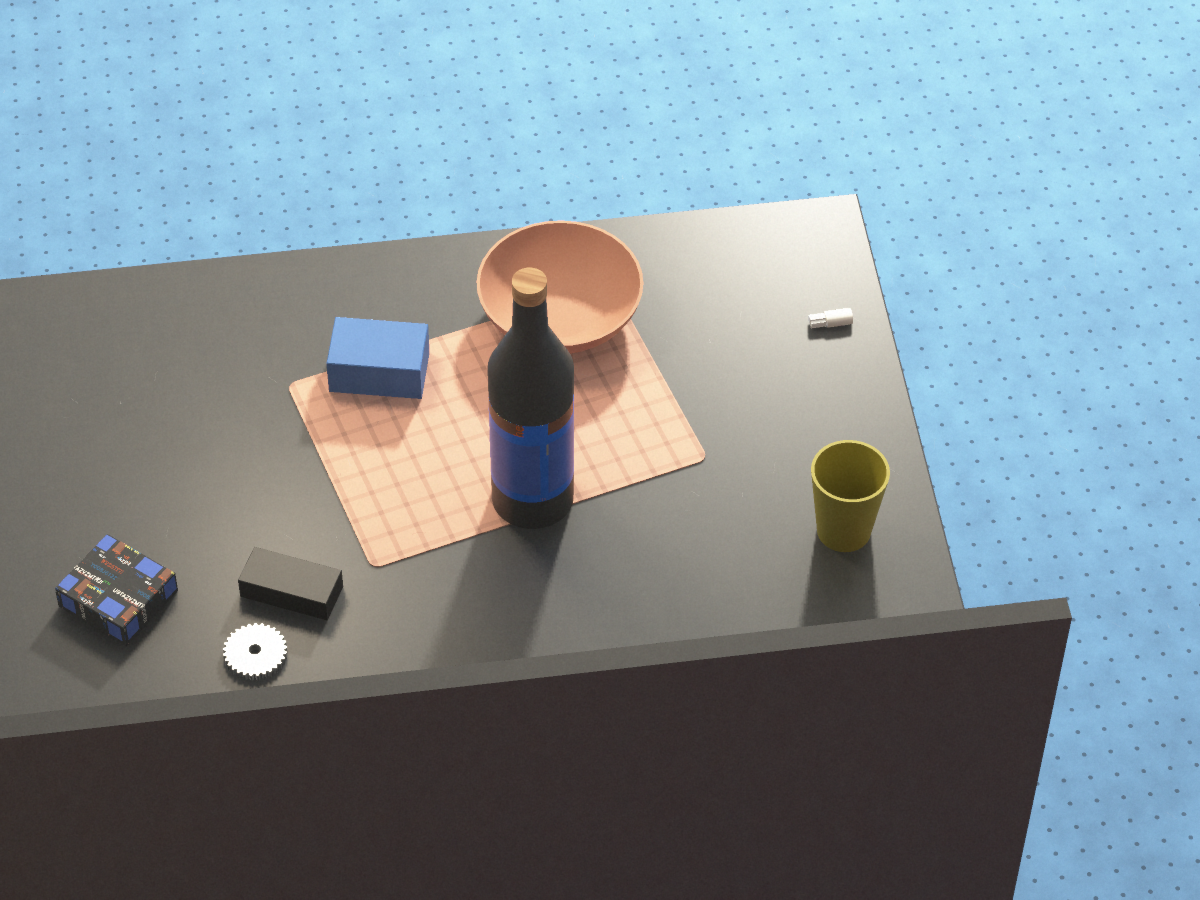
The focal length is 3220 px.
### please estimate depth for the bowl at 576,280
approximately 10 feet

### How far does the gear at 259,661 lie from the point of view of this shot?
approximately 9 feet

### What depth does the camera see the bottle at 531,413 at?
approximately 9 feet

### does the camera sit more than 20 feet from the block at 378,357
no

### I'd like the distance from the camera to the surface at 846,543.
approximately 10 feet

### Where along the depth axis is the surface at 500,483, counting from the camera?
approximately 10 feet

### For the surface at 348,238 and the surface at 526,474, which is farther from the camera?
the surface at 348,238

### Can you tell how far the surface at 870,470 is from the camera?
approximately 10 feet

